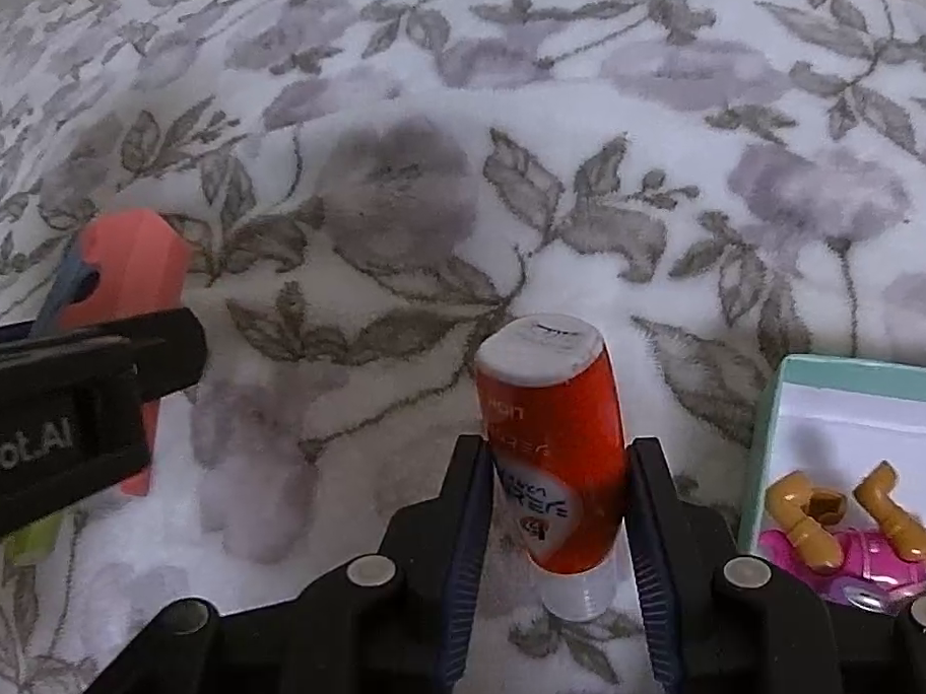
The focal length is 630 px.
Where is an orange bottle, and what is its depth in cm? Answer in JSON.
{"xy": [547, 392], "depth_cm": 9.6}
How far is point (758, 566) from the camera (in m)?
0.077
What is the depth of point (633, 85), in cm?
24.5
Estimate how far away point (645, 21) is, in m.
0.271
